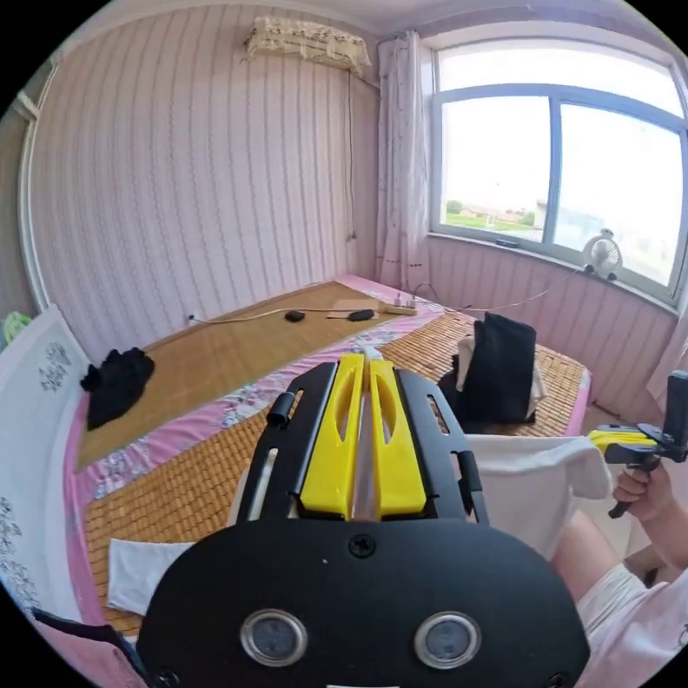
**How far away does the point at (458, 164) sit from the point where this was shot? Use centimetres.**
155.2 cm

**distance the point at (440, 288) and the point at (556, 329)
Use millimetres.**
1019 mm

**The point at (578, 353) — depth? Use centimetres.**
118.9 cm

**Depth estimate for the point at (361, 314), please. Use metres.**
1.423 m

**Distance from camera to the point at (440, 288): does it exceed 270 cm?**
nope

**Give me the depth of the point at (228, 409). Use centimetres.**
85.8 cm

